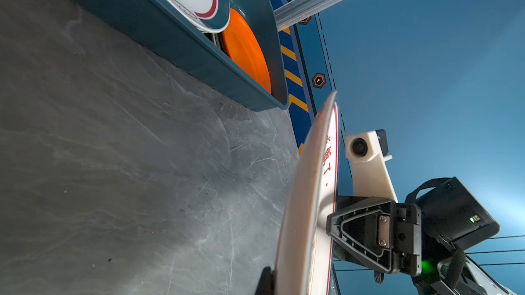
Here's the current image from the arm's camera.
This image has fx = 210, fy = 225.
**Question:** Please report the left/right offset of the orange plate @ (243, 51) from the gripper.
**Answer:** 0.06 m to the left or so.

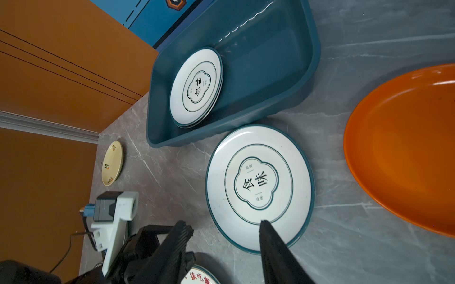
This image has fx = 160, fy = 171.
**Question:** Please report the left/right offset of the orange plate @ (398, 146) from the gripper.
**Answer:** 0.19 m to the right or so.

